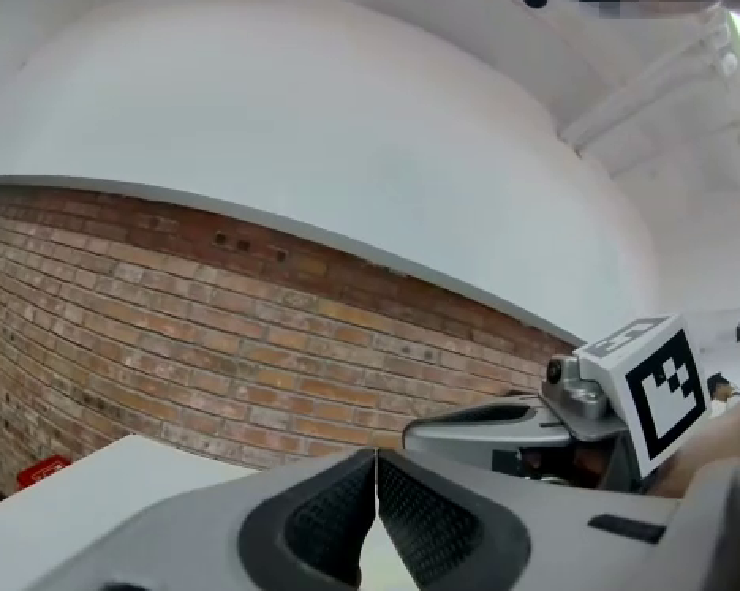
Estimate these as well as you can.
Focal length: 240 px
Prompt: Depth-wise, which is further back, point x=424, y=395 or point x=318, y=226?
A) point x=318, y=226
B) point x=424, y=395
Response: B) point x=424, y=395

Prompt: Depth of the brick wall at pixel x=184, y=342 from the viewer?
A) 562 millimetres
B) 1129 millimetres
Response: A) 562 millimetres

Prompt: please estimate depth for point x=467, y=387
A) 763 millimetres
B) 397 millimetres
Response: A) 763 millimetres

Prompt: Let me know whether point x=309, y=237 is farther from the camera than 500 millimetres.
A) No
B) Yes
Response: B) Yes

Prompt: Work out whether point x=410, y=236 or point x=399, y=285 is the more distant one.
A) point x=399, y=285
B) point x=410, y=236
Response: A) point x=399, y=285

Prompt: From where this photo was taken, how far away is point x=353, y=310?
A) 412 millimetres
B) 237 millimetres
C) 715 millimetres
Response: C) 715 millimetres

